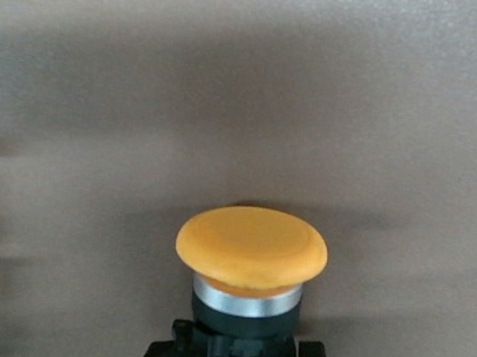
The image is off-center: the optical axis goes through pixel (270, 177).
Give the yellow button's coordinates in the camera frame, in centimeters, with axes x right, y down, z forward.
(-0.6, 1.8, 13.5)
